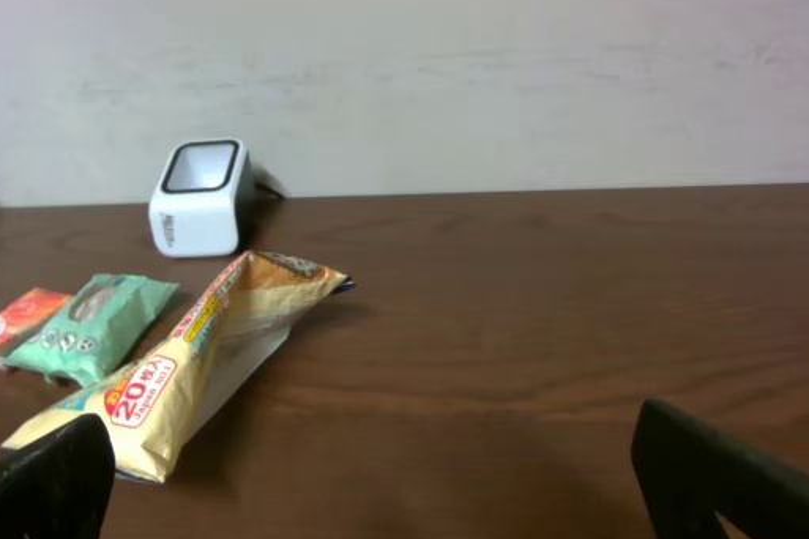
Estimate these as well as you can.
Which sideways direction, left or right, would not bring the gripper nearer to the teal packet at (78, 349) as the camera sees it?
right
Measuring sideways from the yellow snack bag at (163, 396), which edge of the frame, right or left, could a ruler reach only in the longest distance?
right
